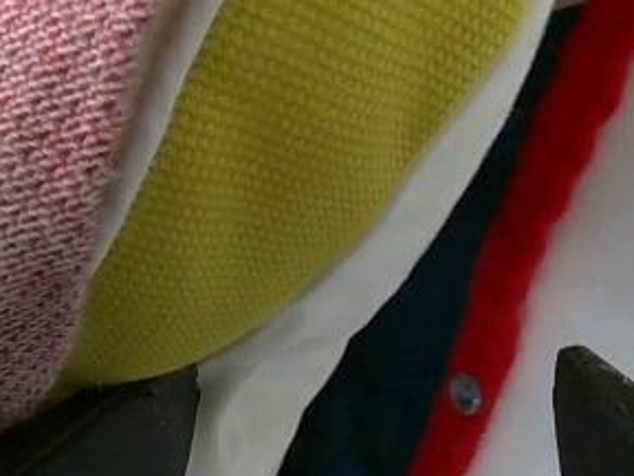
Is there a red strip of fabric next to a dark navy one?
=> Yes, a red strip runs alongside a dark navy one.
Calculate the distance from the spot @ x=344, y=18 to the bright red hem @ x=551, y=201. In centimeters, please. Answer in JSON.
=> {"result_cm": 10.8}
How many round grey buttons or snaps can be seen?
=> There is one round grey button or snap.
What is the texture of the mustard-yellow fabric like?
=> It has a fine, bumpy woven texture.
Please report the distance between the lens and the point at x=617, y=380. In centimeters, please. Answer in JSON.
=> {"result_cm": 11.8}
